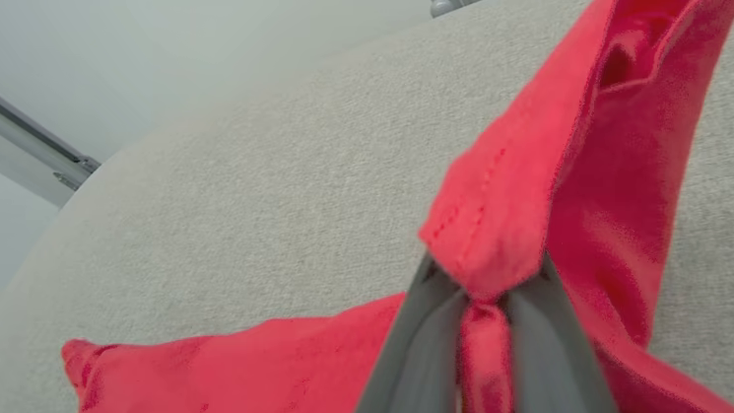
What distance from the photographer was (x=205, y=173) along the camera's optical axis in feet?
1.521

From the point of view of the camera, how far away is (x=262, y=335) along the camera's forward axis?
0.273m

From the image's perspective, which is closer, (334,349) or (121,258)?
(334,349)

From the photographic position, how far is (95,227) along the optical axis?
549mm

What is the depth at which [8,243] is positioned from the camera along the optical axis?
1.008 metres

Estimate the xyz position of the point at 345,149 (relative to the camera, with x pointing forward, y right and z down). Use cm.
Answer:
(35.1, -1.4, -4.1)

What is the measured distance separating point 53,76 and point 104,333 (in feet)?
2.991

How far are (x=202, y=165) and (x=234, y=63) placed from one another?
529 mm

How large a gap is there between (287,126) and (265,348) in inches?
8.54

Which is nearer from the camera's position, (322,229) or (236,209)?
(322,229)

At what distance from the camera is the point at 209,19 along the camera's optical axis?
87.9 cm

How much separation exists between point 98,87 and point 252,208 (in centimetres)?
89.3

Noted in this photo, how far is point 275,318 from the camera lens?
283 millimetres

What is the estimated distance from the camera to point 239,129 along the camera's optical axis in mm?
485

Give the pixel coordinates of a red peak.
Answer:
(626, 111)

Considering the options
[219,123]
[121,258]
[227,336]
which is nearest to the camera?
[227,336]

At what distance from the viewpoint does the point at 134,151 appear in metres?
0.647

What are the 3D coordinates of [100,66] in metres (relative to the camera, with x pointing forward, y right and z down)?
(1.044, -0.517, -0.277)
